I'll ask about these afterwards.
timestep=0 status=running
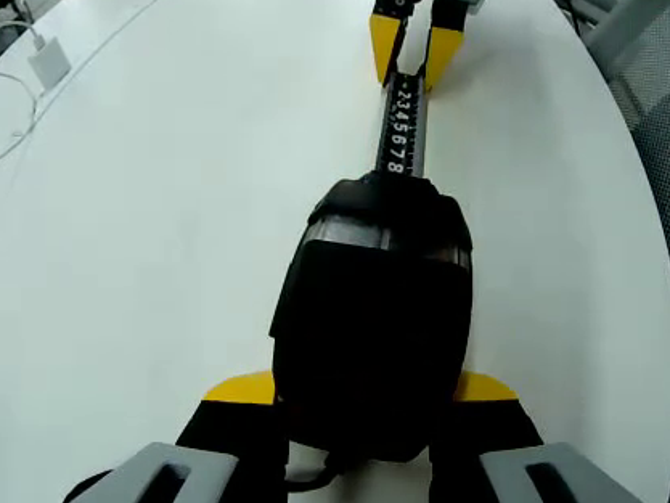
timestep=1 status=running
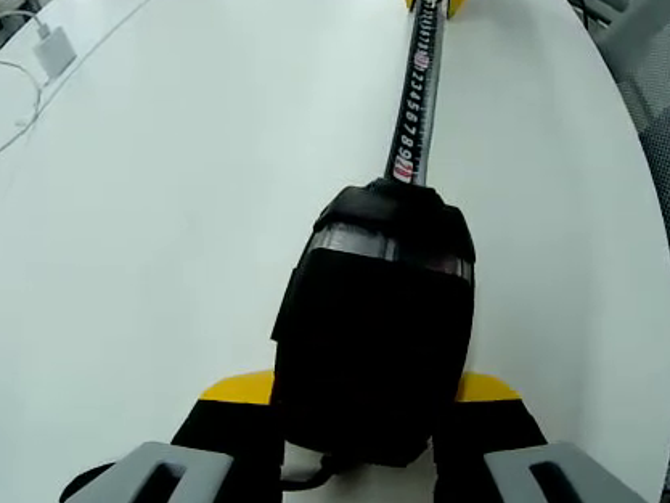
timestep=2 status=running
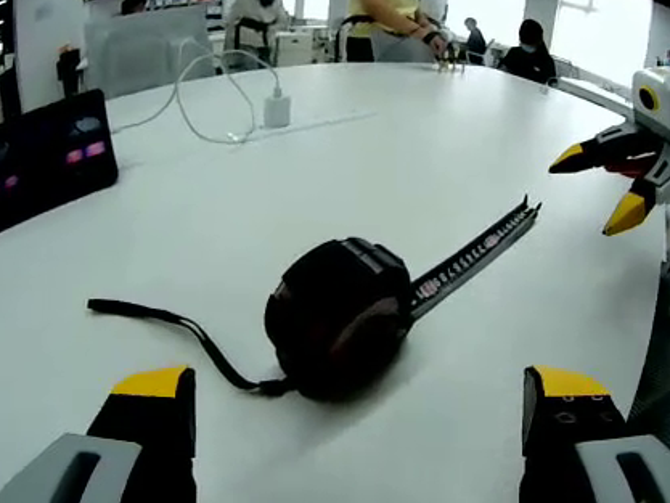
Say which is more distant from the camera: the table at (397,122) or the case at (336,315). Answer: The table.
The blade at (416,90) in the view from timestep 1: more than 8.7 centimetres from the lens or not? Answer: Yes.
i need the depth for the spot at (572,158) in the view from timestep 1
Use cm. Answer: 18.3 centimetres.
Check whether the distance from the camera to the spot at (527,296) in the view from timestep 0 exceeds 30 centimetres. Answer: No.
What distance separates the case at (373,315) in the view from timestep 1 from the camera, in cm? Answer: 6.6 centimetres.
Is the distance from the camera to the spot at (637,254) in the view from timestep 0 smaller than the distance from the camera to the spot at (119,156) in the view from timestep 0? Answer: Yes.
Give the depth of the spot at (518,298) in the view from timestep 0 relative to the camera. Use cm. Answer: 15.2 centimetres.
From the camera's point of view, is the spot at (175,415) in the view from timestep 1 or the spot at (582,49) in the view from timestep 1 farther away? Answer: The spot at (582,49) in the view from timestep 1.
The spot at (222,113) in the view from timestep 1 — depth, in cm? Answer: 21.1 centimetres.
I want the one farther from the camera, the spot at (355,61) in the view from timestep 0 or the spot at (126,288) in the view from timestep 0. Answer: The spot at (355,61) in the view from timestep 0.
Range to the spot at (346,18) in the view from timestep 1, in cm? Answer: 25.5 centimetres.
